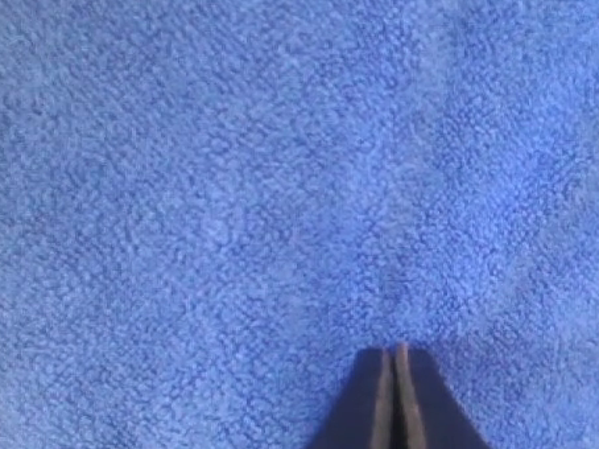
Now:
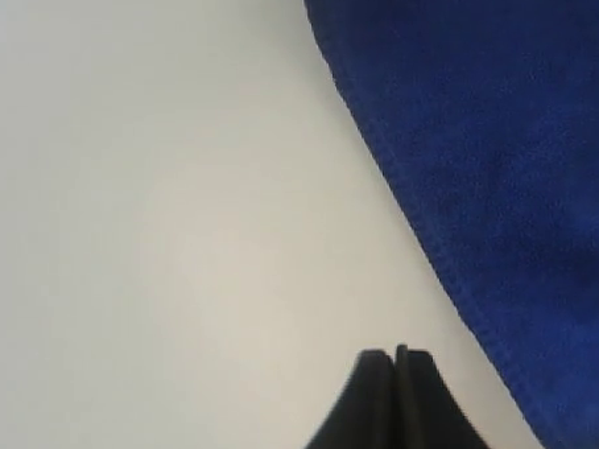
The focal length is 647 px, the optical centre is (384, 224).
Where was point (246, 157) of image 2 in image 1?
out of view
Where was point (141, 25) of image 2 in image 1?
out of view
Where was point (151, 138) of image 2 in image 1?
out of view
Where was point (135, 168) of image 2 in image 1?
out of view
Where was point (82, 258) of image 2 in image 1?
out of view
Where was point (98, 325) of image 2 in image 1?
out of view
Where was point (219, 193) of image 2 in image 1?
out of view
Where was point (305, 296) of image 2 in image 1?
out of view
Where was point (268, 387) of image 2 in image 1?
out of view
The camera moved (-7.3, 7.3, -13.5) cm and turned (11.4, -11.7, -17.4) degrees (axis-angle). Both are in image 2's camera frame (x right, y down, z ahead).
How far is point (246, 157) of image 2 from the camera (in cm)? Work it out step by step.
Same point in image 1: out of view, so can't triangulate
Estimated depth: about 24.7 cm
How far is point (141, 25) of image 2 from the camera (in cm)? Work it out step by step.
Same point in image 1: out of view, so can't triangulate
Estimated depth: about 24.7 cm
